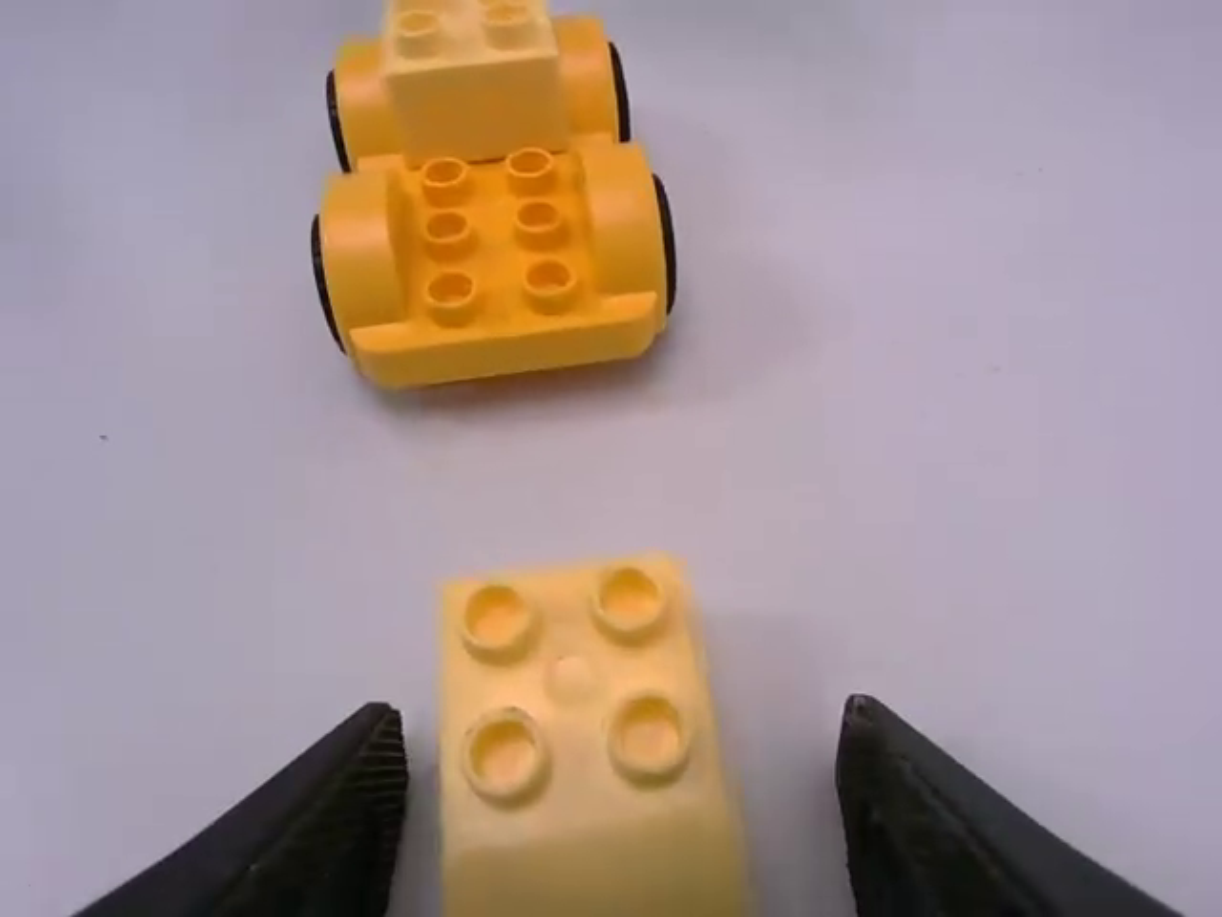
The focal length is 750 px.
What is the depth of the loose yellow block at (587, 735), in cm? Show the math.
Actual size ≈ 3.1 cm
Endpoints: (440, 735), (716, 735)
Apparent size = 716 − 440 = 276 px
Depth = focal length × actual size / apparent size = 750 × 3.1 / 276 = 8.4 cm
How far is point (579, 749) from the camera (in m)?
0.083
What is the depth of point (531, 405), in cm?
13.8
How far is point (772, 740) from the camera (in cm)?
10.4
